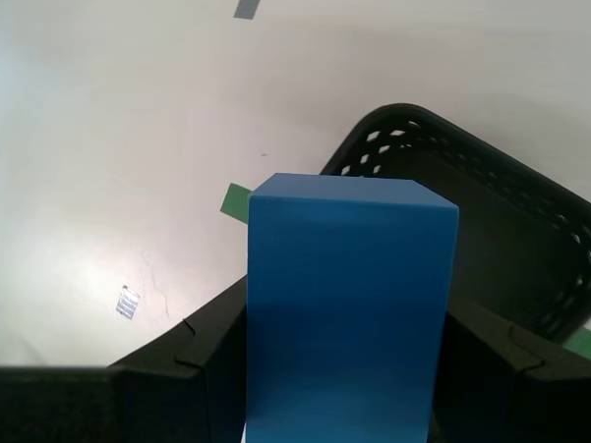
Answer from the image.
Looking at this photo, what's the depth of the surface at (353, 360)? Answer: It's 0.079 m away.
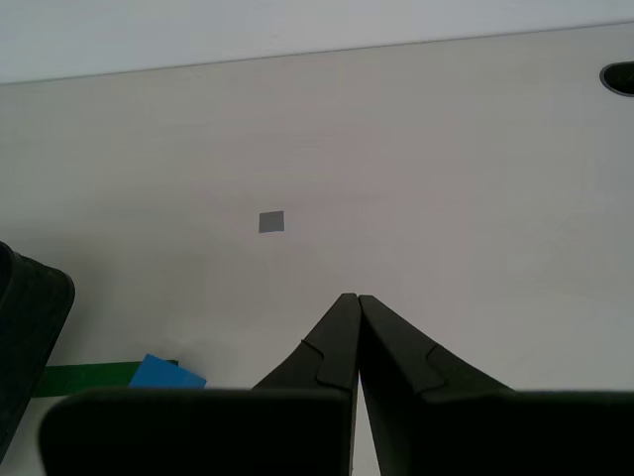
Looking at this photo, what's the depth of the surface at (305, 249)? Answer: It's 0.371 m away.
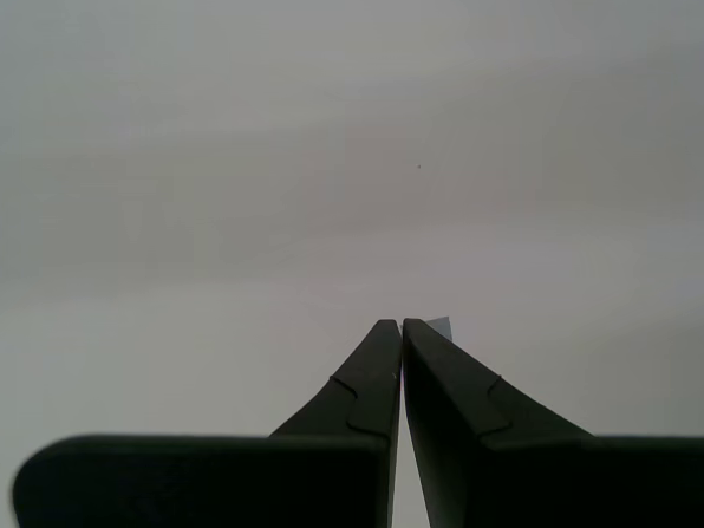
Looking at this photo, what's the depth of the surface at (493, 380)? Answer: It's 0.072 m away.
